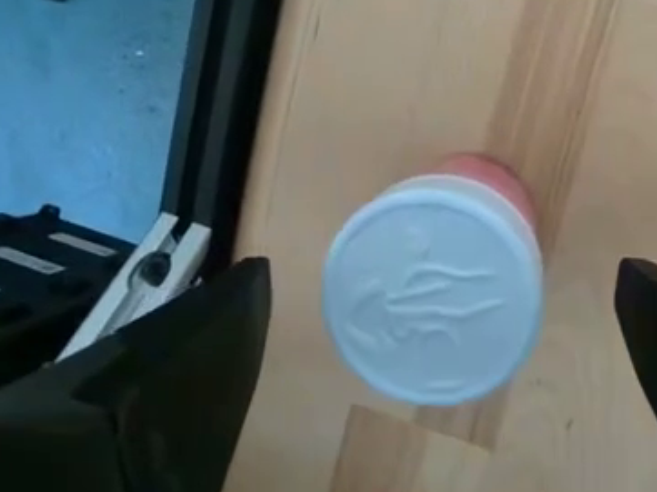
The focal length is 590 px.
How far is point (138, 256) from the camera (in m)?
0.19
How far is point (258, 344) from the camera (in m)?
0.10
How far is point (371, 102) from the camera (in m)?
0.18
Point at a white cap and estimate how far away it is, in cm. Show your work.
Pixel: (434, 258)
Opposite edges: (323, 289), (539, 289)
Size in the image = 539 − 323 = 216 px
Physical size ≈ 3.8 cm
Distance from the camera = focal length × physical size ÷ size in the image = 590 × 3.8 ÷ 216 = 10.4 cm
